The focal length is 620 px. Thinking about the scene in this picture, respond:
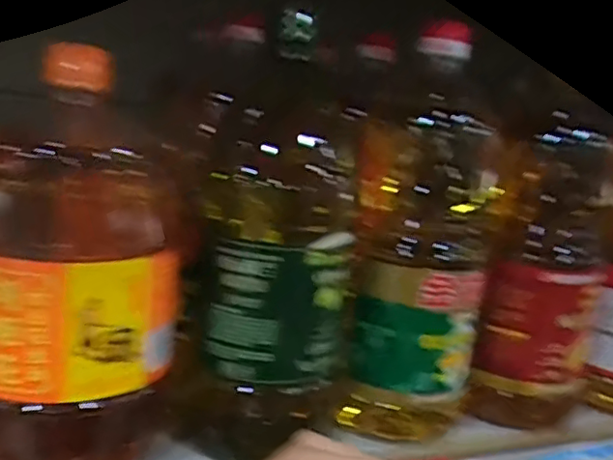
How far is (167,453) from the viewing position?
40.3cm

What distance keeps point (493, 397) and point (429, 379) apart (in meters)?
0.086

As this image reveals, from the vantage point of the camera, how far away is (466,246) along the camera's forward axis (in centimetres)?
43.8

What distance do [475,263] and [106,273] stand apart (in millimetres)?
251

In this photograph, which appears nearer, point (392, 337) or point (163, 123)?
point (392, 337)

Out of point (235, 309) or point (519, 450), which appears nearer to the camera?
point (235, 309)

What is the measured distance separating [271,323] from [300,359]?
1.32 inches

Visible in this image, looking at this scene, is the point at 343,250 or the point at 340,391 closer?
the point at 343,250

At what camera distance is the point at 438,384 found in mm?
428

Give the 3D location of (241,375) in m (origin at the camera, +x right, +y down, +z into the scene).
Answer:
(-0.040, 0.088, 0.380)

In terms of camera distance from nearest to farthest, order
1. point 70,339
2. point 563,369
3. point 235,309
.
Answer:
point 70,339 < point 235,309 < point 563,369

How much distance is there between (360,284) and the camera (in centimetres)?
44.0

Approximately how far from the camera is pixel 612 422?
51.6 cm

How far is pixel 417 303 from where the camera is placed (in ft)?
1.372

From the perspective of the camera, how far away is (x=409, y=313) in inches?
16.27

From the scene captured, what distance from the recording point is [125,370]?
336 mm

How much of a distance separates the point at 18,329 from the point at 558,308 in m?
0.368

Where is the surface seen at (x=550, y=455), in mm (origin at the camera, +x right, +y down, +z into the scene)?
(182, 168, 466)

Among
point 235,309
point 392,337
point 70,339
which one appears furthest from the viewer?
point 392,337

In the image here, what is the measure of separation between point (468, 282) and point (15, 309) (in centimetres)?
27.7

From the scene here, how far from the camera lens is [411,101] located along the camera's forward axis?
41.6cm

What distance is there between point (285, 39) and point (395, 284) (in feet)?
0.571

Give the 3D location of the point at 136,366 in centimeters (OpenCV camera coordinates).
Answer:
(-9.2, 7.4, 34.0)
